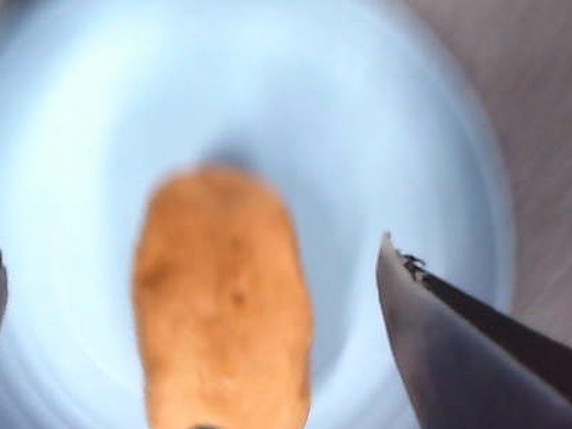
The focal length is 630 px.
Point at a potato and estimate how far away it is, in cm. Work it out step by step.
Pixel: (222, 317)
Opposite edges: (135, 324), (312, 308)
Size in pixels = sqrt((312 - 135)^2 + (324 - 308)^2) = 178 px
Actual size ≈ 5.1 cm
Depth = focal length * actual size / size in pixels = 630 * 5.1 / 178 = 18.1 cm
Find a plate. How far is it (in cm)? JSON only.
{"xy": [87, 162], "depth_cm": 23.6}
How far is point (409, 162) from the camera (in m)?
0.227
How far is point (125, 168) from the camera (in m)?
0.236
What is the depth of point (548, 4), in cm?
23.6
